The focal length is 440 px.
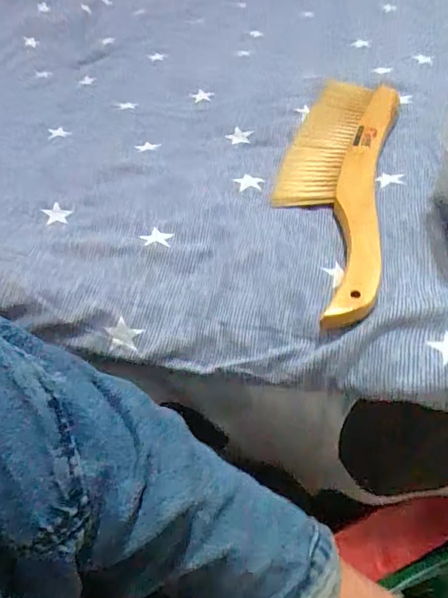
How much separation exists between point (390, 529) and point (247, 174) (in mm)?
391

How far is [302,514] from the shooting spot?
1.111 feet

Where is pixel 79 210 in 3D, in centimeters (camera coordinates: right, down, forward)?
(-15.5, -9.6, 47.6)

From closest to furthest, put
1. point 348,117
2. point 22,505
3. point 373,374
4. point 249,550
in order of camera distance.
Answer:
point 22,505 → point 249,550 → point 373,374 → point 348,117

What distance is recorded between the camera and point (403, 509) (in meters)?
0.438

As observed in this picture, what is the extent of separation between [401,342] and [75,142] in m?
0.476

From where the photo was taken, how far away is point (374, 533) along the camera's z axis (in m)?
0.433

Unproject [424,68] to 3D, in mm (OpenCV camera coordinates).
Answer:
(303, -348, 670)

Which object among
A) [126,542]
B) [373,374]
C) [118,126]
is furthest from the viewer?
[118,126]

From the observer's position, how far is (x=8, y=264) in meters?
0.426

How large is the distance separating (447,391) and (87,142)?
51.1cm

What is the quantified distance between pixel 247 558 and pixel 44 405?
170 millimetres

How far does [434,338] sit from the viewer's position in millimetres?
341

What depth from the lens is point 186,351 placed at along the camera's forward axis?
1.269 feet

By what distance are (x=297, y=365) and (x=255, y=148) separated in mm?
297

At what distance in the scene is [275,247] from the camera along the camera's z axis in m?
0.416

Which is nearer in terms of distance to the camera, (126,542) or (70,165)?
(126,542)

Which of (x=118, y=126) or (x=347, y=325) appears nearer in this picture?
(x=347, y=325)

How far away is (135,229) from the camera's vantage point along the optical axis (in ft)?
1.466

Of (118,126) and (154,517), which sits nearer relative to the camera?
(154,517)

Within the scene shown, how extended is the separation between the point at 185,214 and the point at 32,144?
0.284 m

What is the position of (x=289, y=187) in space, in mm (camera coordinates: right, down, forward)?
(68, -116, 462)

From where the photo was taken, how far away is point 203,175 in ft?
1.600
